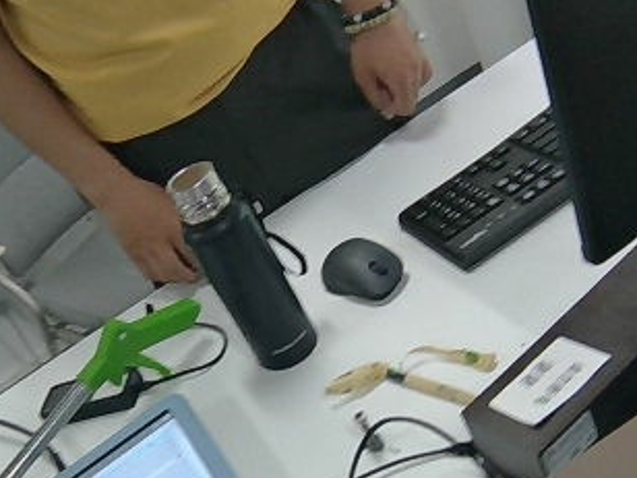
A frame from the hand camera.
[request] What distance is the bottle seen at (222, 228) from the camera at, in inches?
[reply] 35.3 in.
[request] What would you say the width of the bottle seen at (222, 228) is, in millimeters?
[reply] 66 mm.
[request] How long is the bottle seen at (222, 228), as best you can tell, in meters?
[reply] 0.227 m.
